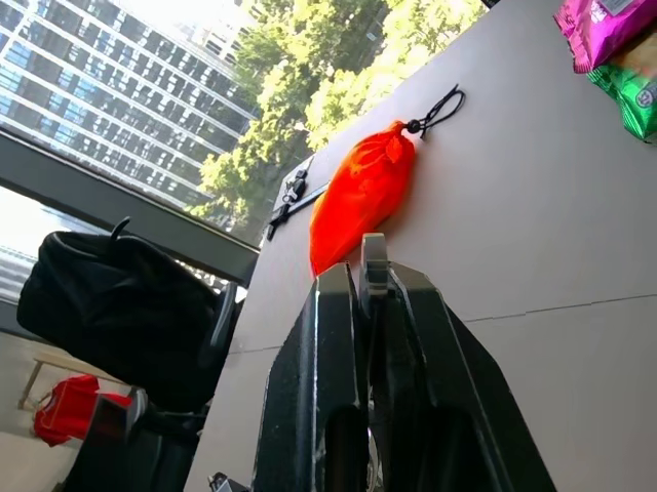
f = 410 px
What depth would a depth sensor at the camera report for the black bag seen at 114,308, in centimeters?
89.1 centimeters

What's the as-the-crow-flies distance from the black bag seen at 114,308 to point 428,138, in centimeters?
76.5 centimeters

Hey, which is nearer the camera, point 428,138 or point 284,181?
point 428,138

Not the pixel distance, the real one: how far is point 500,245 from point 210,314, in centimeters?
78.9 centimeters

